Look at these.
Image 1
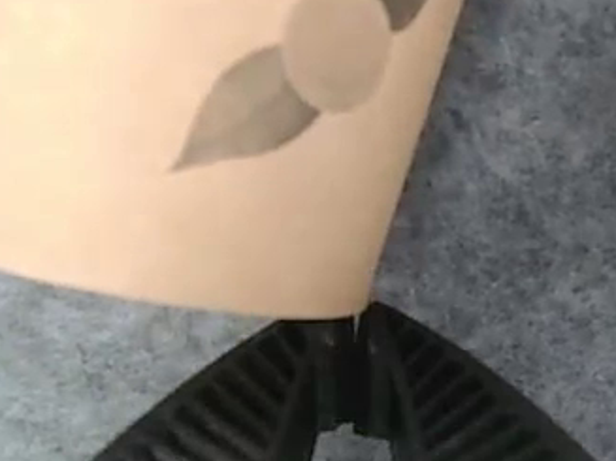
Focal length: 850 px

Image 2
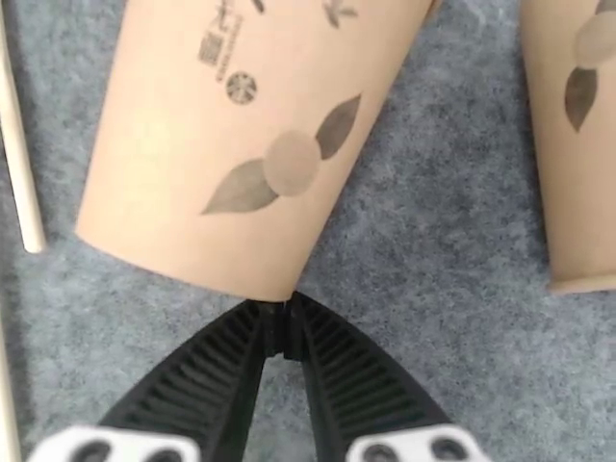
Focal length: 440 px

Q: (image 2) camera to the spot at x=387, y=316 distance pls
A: 5.4 in
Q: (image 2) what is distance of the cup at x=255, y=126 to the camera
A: 3.3 in
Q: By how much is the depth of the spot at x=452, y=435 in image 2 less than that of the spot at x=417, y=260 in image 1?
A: 2.5 in
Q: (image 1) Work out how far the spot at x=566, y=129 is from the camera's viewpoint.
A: 5.4 in
